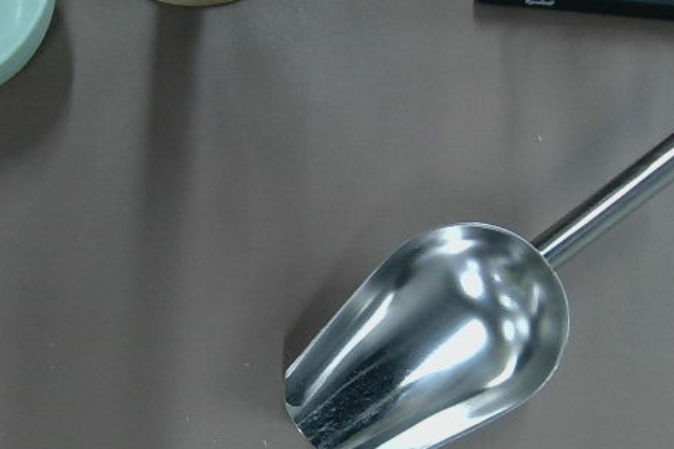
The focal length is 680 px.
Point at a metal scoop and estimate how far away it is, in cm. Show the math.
Location: (452, 333)
Edge pixels: (471, 224), (551, 375)
Size in pixels = √((551 − 471)² + (375 − 224)²) = 171 px
Real size ≈ 8.3 cm
Depth = focal length × real size / size in pixels = 680 × 8.3 / 171 = 33.0 cm
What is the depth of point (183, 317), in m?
0.370
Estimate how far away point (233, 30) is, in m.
0.377
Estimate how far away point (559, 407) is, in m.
0.370
